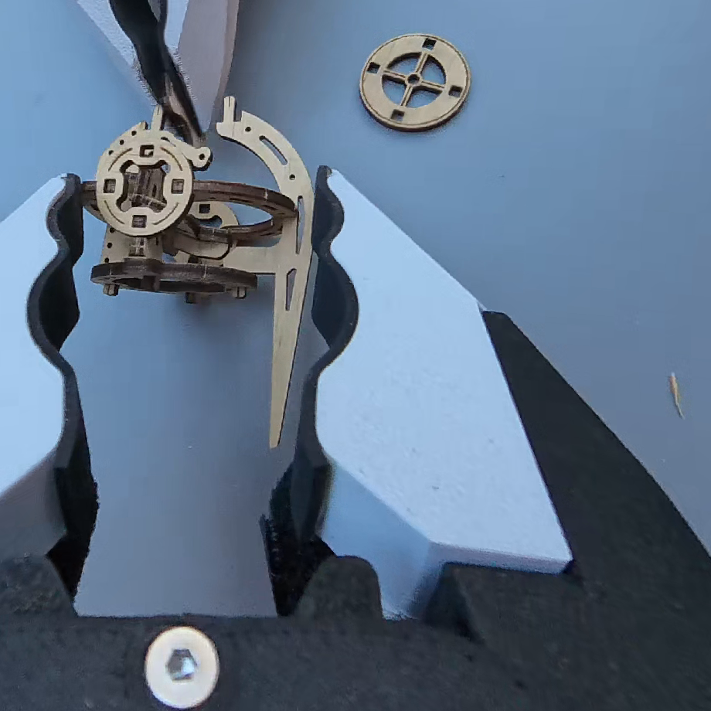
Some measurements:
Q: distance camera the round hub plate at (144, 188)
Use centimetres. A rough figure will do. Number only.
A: 12
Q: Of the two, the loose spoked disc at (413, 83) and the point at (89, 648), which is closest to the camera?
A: point at (89, 648)
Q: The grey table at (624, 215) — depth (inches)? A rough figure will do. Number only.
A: 7
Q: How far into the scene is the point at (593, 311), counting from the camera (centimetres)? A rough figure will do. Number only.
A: 17
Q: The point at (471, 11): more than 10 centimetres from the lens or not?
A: yes
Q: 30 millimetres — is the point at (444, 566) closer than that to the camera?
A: no
